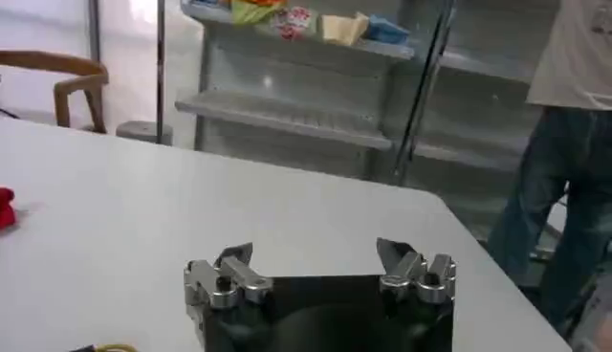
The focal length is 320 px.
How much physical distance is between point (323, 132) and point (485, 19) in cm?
79.4

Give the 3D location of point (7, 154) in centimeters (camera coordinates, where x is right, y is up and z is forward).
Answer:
(-45.4, 4.1, 47.0)

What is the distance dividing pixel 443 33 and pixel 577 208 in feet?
2.836

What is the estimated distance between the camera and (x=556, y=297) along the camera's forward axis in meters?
1.311

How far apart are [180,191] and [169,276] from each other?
18.7 centimetres

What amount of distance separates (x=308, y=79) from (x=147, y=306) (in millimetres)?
1437

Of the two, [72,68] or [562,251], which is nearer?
[562,251]

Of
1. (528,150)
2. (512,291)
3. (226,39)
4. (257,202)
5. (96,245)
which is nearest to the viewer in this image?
(96,245)

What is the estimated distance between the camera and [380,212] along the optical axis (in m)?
0.527

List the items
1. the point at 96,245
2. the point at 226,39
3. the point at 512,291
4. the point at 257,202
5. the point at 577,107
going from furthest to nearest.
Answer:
the point at 226,39
the point at 577,107
the point at 257,202
the point at 512,291
the point at 96,245

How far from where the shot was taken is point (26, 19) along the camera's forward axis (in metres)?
1.748

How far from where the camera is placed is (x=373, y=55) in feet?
4.942

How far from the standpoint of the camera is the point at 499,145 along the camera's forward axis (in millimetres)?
1618

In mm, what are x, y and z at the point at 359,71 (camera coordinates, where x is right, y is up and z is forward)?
(240, 538, 1539)

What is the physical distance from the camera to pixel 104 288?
0.277 m

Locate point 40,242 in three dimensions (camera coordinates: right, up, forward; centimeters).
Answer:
(-27.1, -6.1, 31.5)

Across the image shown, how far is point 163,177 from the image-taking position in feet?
1.637

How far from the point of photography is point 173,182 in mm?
489

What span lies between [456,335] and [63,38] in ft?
7.662

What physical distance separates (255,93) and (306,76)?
0.270 metres

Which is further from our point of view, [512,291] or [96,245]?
[512,291]

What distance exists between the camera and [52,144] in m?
0.532
